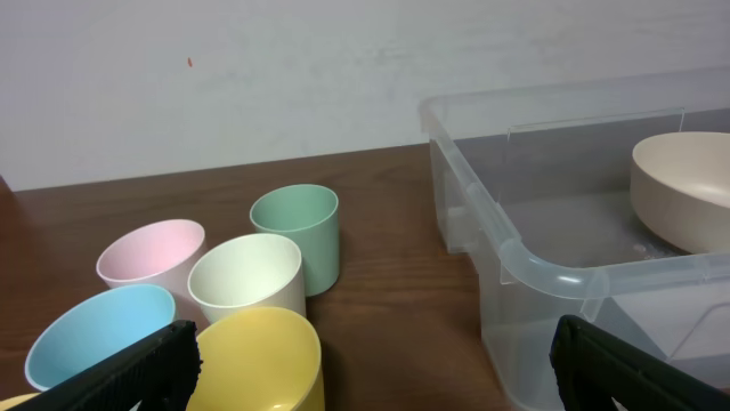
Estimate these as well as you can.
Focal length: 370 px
The z-distance from the camera to pixel (261, 136) is 58 cm.
In this image, the depth of pixel (642, 168) is roughly 35 cm.
For pixel (86, 90) versus pixel (65, 351), closer to the camera is pixel (65, 351).
The estimated depth of pixel (471, 202) from the camera is 20 cm.
In this image, the depth of pixel (668, 299) is roughly 17 cm.
From the viewpoint of this photo, pixel (501, 87) is 56 cm away.
